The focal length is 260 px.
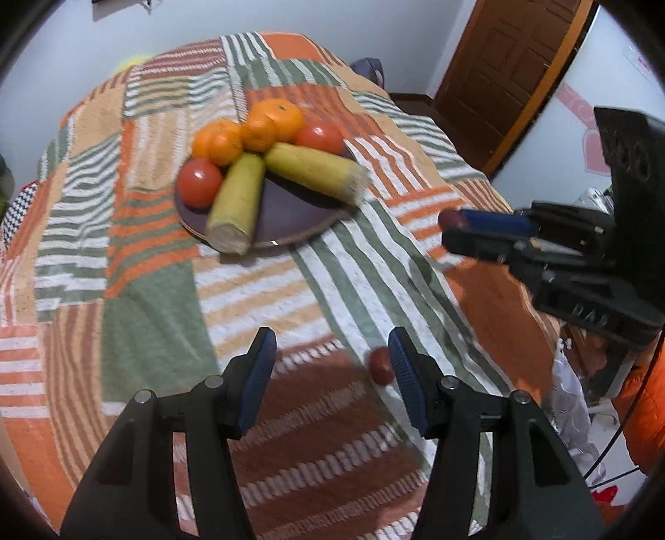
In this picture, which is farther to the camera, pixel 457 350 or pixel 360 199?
pixel 360 199

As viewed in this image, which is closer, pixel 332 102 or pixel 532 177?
pixel 332 102

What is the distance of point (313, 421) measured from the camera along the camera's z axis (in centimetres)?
14.0

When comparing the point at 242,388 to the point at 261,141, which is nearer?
the point at 242,388

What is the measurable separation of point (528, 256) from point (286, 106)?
0.854 feet

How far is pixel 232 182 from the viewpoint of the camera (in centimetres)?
18.1

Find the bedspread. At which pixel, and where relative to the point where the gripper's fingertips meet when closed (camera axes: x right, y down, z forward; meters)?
(146, 258), offset (-0.161, -0.043, 0.046)

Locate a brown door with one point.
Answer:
(511, 71)

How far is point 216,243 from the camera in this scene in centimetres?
16.7

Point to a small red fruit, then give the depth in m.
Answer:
(380, 366), 0.156 m

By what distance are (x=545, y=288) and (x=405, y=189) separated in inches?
8.30

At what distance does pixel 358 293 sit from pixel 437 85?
2254 mm

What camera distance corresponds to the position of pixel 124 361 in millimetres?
139

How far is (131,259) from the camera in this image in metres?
0.173

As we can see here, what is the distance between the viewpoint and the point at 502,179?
1.038m

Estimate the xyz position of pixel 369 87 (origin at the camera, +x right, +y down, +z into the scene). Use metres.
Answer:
(0.075, -0.374, 0.430)

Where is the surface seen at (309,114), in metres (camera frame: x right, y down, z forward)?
(-0.035, -0.222, 0.322)

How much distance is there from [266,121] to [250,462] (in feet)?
0.894

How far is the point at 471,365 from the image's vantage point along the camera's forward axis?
0.171 metres

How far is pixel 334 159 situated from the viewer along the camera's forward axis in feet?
0.644
